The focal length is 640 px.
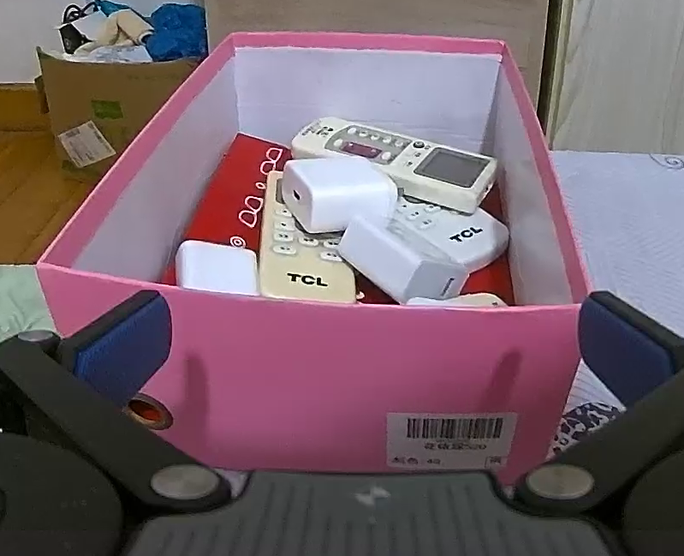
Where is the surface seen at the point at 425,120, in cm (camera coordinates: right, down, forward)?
(6.2, -11.6, 46.1)

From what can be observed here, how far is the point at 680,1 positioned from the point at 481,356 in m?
0.67

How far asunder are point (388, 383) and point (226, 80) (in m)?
0.28

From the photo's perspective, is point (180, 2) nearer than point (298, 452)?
No

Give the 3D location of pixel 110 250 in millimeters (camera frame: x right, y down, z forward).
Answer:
(-108, -10, 289)

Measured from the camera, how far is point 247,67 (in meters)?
0.45

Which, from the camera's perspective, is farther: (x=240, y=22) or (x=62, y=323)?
(x=240, y=22)

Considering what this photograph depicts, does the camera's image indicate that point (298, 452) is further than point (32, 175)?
No

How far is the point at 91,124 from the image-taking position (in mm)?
1030

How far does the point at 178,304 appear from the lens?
0.739 ft

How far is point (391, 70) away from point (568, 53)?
0.40 metres

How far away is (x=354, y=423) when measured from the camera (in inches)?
10.12

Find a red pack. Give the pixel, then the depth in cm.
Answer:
(232, 202), 40.9 cm

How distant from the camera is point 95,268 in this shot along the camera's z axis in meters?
0.27

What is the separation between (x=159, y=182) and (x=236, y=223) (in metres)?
0.07

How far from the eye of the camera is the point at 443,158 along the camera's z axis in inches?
16.45

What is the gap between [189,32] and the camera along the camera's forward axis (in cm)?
101.1

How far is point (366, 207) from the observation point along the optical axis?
0.37 metres
